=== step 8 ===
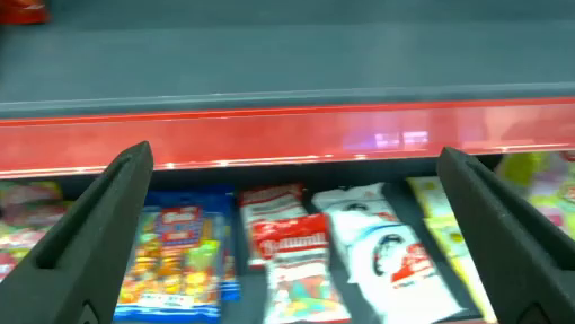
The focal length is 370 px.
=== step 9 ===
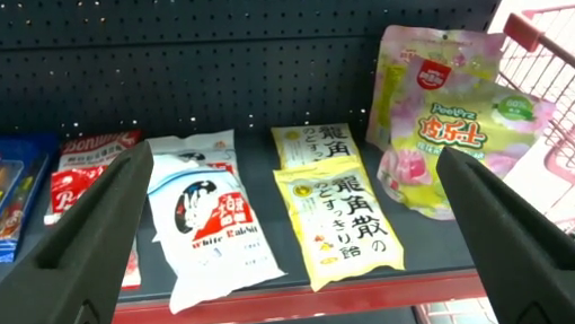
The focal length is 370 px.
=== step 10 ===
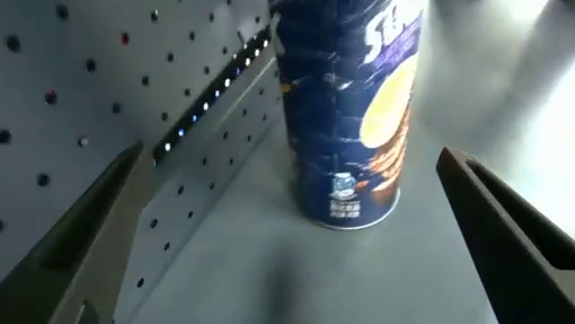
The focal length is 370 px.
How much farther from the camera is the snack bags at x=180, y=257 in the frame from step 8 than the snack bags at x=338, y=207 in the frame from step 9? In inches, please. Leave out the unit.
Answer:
3
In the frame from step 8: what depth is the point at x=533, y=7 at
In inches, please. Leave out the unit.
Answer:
14
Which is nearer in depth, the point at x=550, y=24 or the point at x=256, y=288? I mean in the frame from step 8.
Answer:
point at x=550, y=24
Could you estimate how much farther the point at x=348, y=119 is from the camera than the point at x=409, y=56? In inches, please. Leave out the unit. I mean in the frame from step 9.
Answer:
5
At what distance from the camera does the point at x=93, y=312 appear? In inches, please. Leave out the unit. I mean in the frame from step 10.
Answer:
3
